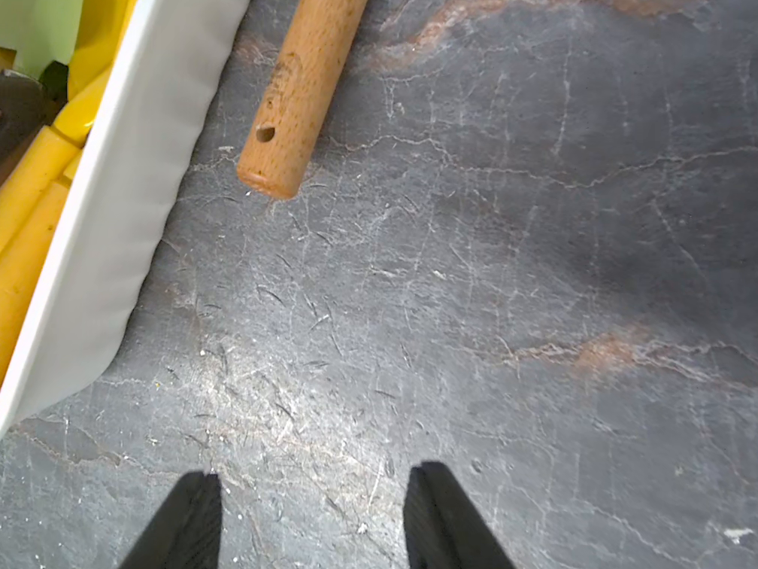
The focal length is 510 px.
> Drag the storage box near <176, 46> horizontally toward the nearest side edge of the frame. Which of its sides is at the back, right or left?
right
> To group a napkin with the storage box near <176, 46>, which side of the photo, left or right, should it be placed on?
left
